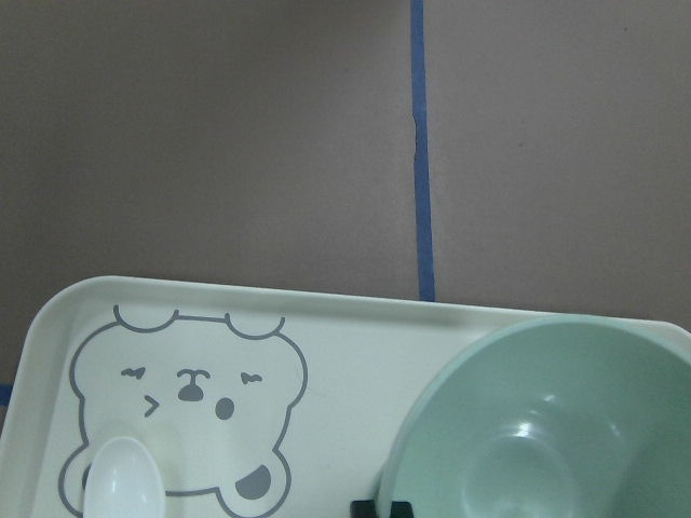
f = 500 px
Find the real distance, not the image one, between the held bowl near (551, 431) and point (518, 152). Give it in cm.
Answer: Roughly 20.2 cm in a straight line.
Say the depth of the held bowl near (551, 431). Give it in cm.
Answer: 21.0 cm or so.
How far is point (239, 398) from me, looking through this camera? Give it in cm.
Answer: It's 25.1 cm away.
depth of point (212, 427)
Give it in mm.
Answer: That's 244 mm.
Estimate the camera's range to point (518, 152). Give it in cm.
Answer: About 34.6 cm.
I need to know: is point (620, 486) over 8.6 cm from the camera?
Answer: Yes
